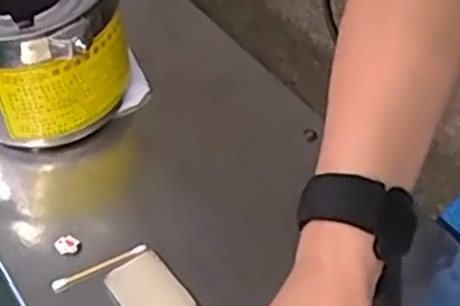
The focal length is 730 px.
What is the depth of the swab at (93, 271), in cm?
49.3
